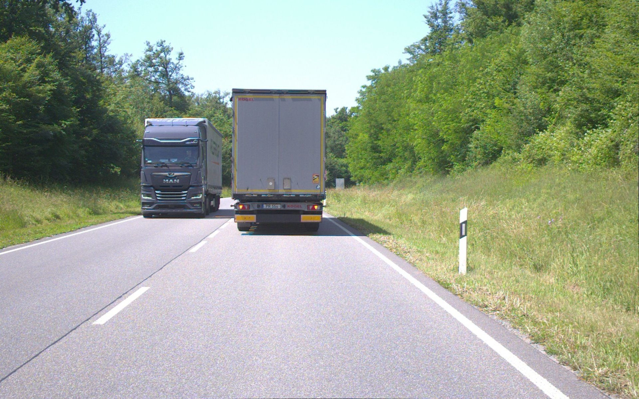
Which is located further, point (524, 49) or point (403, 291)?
point (524, 49)

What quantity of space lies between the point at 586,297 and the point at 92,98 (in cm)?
6139

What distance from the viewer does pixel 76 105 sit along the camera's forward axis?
2431 inches

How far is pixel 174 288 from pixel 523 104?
40.0 metres

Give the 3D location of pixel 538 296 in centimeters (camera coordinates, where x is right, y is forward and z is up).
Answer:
(294, 1514, -134)

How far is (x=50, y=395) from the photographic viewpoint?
803cm

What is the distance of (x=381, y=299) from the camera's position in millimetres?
14606

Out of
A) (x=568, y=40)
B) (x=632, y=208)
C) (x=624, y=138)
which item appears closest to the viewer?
(x=632, y=208)

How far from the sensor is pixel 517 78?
54.7 meters

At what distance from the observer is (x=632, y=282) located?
1400cm

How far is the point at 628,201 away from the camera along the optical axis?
82.4ft

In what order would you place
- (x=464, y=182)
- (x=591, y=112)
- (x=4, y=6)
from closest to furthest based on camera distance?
(x=591, y=112) → (x=464, y=182) → (x=4, y=6)

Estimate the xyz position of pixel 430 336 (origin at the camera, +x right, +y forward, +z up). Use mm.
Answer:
(1097, 11094, -1367)

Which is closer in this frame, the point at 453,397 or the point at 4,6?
the point at 453,397

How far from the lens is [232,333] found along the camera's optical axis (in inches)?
442

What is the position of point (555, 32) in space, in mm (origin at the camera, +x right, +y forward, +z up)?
(9904, 47342, 6726)

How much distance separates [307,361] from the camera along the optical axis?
376 inches

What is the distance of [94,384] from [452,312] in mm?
5751

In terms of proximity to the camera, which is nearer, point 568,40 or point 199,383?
point 199,383

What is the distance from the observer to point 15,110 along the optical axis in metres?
56.4

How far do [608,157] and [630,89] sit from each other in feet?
10.2

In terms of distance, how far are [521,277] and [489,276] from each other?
693 millimetres

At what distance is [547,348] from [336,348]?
6.46ft
